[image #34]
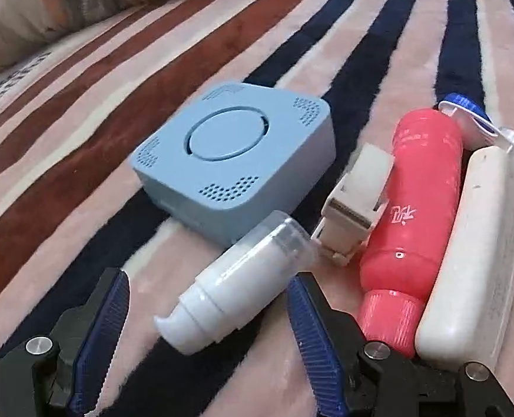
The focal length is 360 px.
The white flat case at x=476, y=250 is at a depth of 0.092m.
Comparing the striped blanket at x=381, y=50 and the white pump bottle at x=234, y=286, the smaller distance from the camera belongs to the white pump bottle.
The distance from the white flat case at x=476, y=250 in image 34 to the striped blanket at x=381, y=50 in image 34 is 0.194m.
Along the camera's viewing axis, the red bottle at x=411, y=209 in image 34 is 0.113m out.
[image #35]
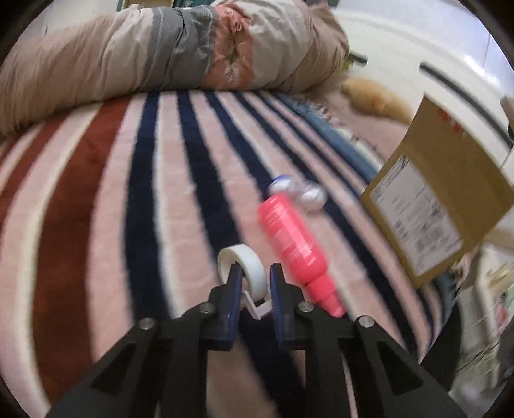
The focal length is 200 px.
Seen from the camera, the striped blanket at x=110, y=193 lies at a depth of 0.162m.
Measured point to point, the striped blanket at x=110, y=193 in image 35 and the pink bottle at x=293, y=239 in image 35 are 0.183m apart.
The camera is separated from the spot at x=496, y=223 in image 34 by 0.096m.
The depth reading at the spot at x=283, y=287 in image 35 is 0.091m.
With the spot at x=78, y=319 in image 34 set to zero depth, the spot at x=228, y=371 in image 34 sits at 0.034m.
